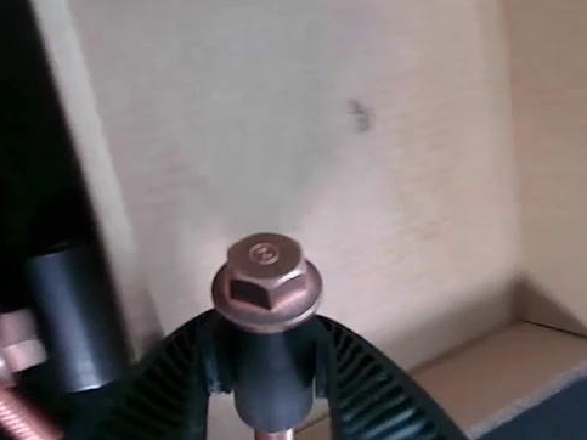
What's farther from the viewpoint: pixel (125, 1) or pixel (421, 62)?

pixel (421, 62)

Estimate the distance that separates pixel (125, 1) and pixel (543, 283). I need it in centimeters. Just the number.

18.2

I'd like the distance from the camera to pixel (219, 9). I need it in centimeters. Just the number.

16.5

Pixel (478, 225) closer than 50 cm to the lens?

yep

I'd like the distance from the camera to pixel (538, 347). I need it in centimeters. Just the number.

21.1

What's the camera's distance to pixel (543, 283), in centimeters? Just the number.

22.1

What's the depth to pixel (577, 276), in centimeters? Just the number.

20.8

